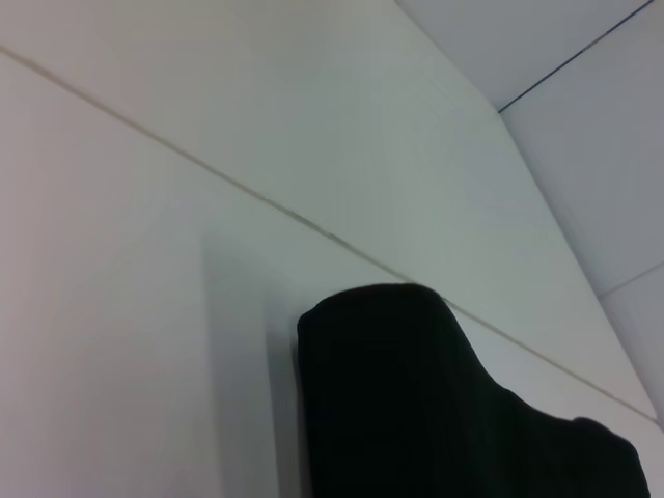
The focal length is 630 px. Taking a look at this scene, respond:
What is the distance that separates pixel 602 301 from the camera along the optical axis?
2.828 ft

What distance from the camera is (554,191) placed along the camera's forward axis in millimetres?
977

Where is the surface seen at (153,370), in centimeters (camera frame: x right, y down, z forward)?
(-5.7, 3.9, 21.2)

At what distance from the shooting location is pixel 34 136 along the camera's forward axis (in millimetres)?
231

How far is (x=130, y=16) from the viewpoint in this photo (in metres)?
0.328

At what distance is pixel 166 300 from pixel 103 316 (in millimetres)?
30

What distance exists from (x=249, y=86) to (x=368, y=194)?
114 mm

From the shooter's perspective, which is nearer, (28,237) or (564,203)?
(28,237)

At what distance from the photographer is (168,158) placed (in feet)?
0.943

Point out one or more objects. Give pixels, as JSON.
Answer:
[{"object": "shirt", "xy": [435, 404]}]

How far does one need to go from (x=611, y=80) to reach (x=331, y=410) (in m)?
0.913

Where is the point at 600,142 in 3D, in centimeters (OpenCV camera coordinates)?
(41.1, -16.6, 95.3)

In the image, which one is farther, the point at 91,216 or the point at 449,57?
the point at 449,57

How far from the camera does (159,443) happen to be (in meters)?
0.198

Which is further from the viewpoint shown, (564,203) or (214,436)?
(564,203)

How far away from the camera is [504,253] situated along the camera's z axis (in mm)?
641

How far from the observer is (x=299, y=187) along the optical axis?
1.223 ft

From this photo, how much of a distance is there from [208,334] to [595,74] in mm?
945
